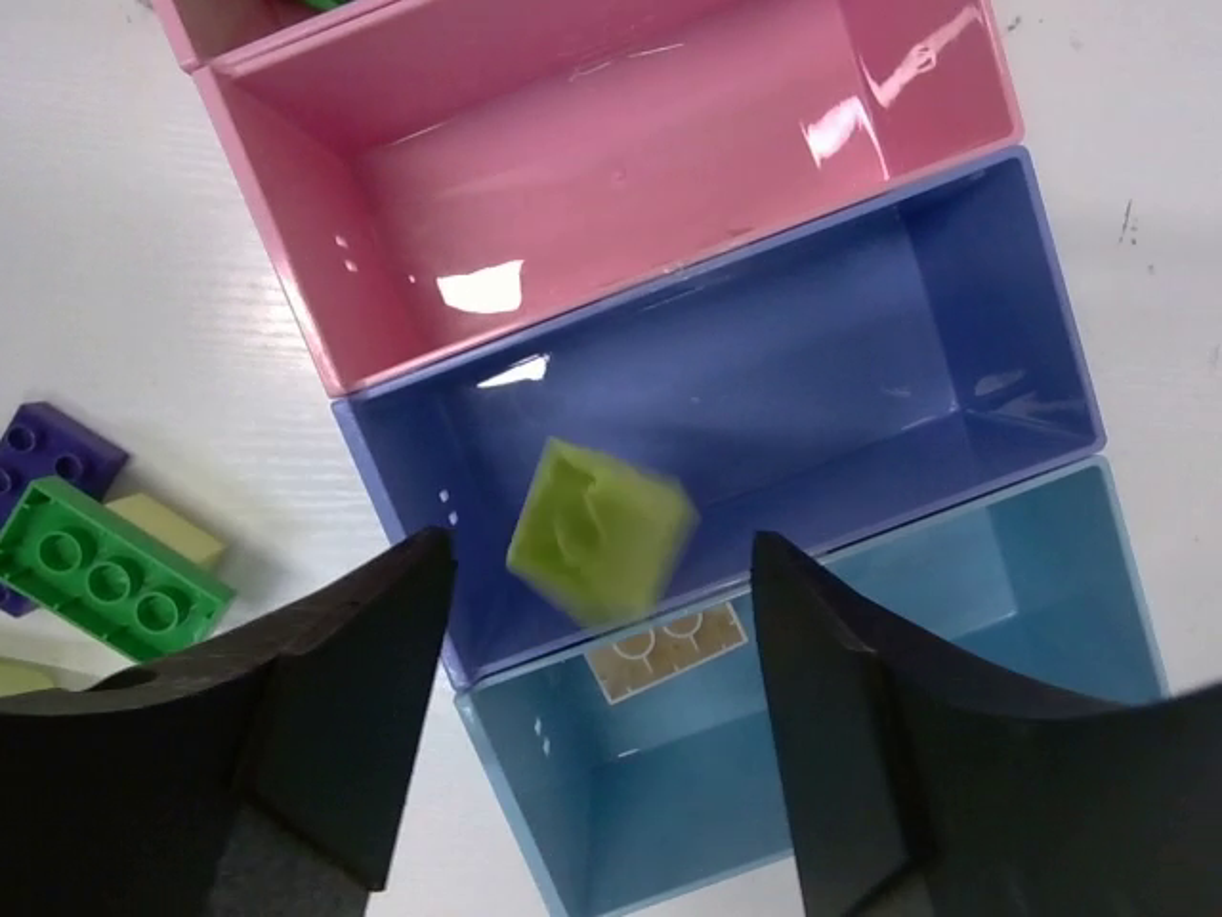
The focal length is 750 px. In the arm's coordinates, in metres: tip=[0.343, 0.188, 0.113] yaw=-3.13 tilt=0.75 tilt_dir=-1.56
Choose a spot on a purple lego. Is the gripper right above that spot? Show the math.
Purple lego: at (44, 444)
Going straight down, the gripper lands at: (611, 476)
Gap right in the image ≈ -0.175 m
Gap up in the image ≈ 0.012 m
Image right, in the arm's axes = (cos(yaw), sin(yaw)) = (cos(-3.13), sin(-3.13)) = (-1.000, -0.012)
Image up, in the arm's axes = (-sin(yaw), cos(yaw)) = (0.012, -1.000)
Move = gap right * image right + gap up * image up = -0.175 * (-1.000, -0.012) + 0.012 * (0.012, -1.000) = (0.175, -0.010) m
New position = tip + move = (0.343, 0.188) + (0.175, -0.010) = (0.518, 0.178) m
Length of the move = sqrt(0.175^2 + (-0.010)^2) = 0.175 m
Lined up (within 0.02 m)? 0.175 >= 0.02, so no
